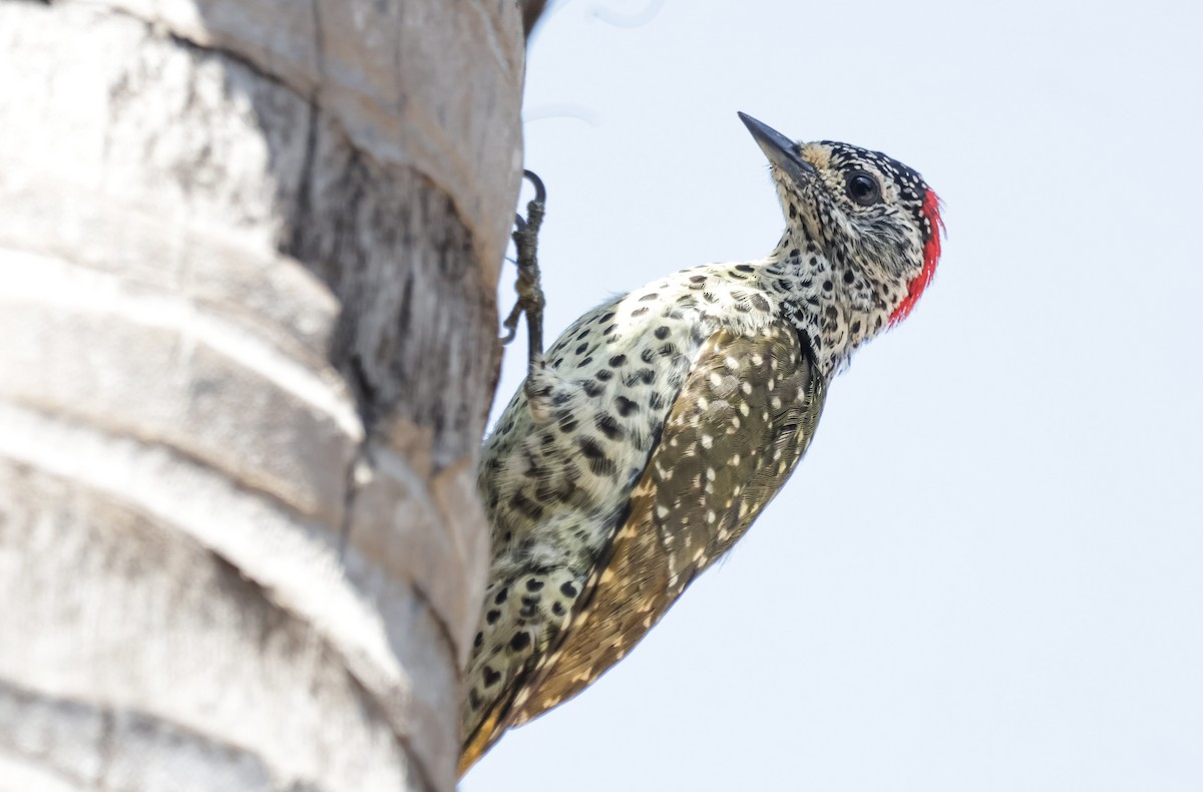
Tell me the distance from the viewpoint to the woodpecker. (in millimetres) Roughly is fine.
475 millimetres
